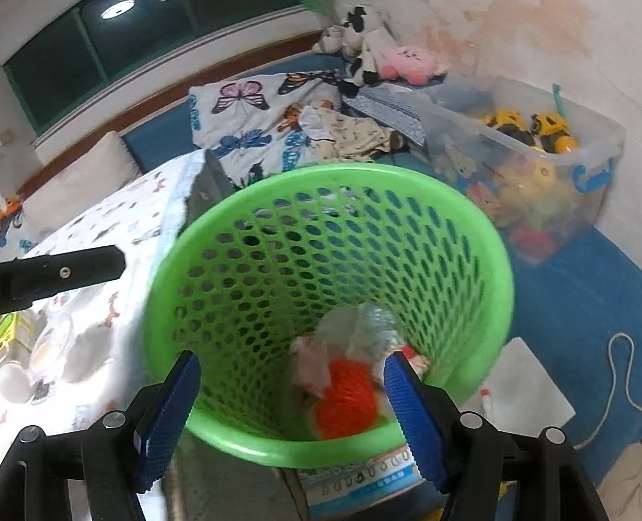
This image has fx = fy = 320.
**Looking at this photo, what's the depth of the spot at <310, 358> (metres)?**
About 0.323 m.

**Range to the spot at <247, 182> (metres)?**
About 1.064 m.

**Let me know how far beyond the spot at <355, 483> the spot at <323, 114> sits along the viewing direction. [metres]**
About 0.745 m.

